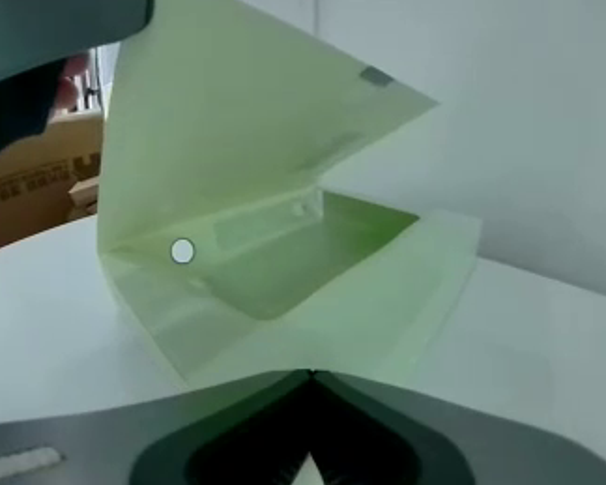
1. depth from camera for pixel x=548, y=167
30.7cm
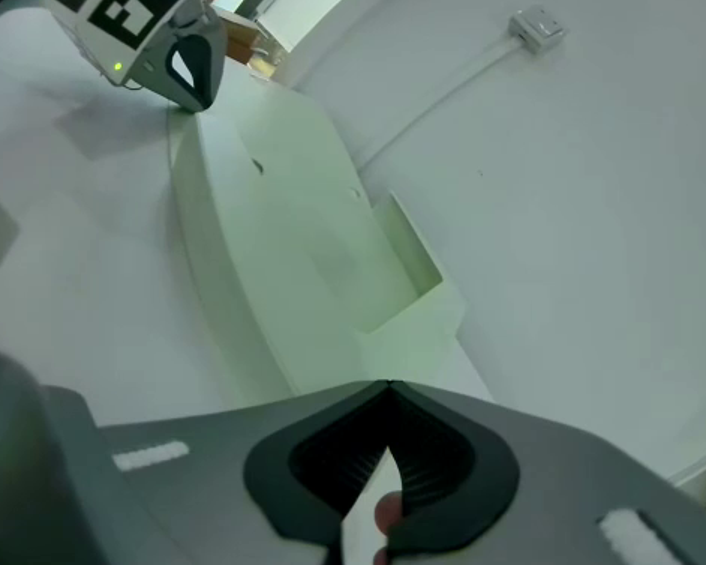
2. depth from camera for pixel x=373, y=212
40.1cm
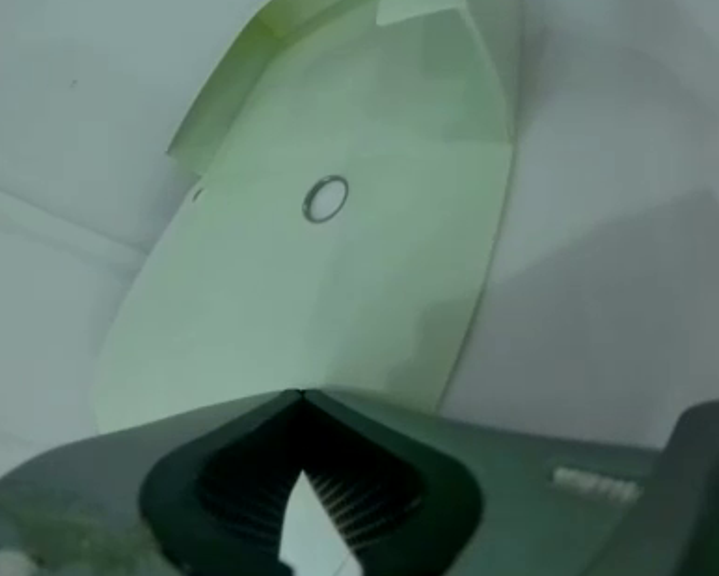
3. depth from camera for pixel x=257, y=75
26.7cm
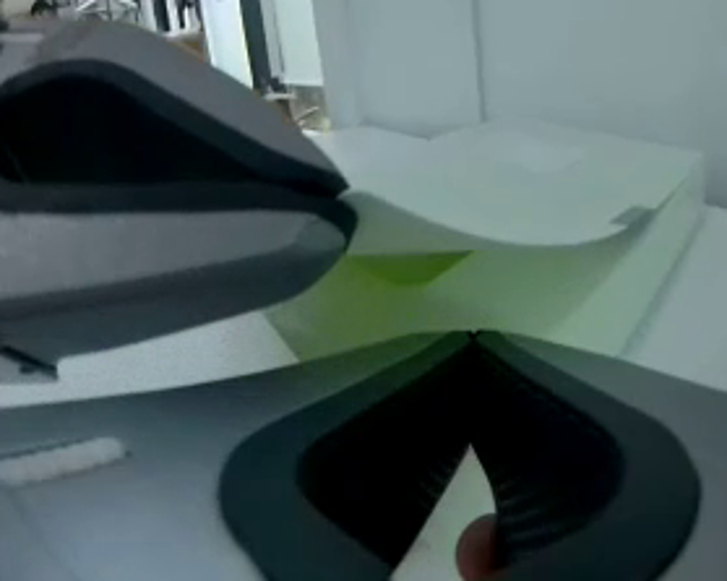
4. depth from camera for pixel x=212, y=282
7.9cm
